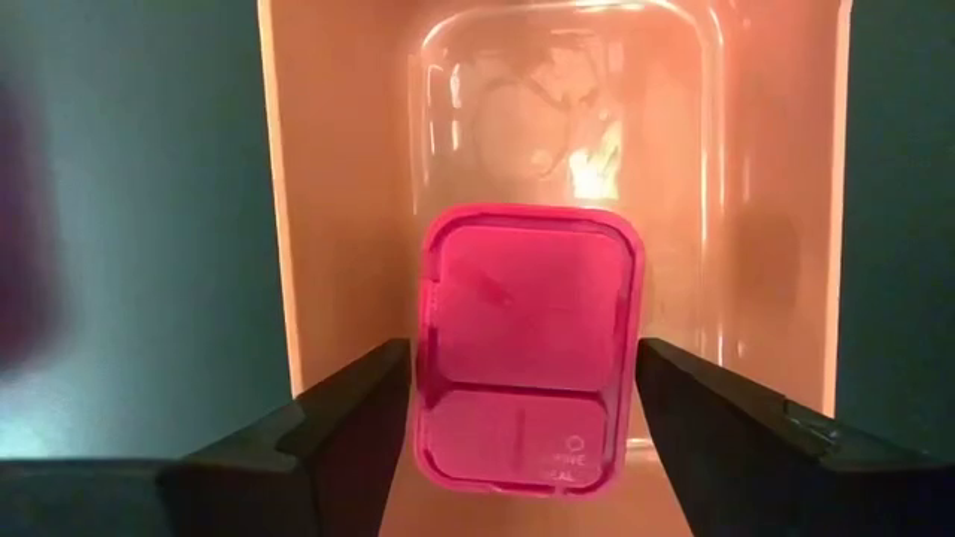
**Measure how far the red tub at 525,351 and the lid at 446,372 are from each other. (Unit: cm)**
1.7

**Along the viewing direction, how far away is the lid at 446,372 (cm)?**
10.3

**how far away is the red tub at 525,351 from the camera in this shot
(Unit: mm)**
102

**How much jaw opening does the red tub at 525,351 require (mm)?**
46

